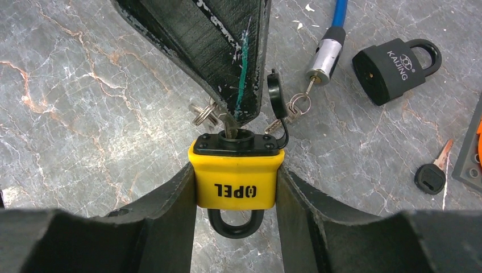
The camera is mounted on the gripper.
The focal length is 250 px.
Treating the image as a 2D array with row 0 at the bottom, is the black padlock in a higher-numbered row than the loose key at (429, 177)?
Yes.
If crop_x is updated from the black padlock's center x to the black dust cap at (274, 88)'s center x, does the crop move toward the right or left?
Left.
From the camera's view, would pushing the black dust cap at (274, 88) on its right side make it slide toward the loose key at (429, 177)?
No.
In the OpenGL convention, where the camera looks down the negative z axis, which object has a z value nearer to zero, the black dust cap at (274, 88) or the black padlock?
The black dust cap.
Which vertical edge of the picture, left or right, is nearest to the loose key at (429, 177)?
Right.
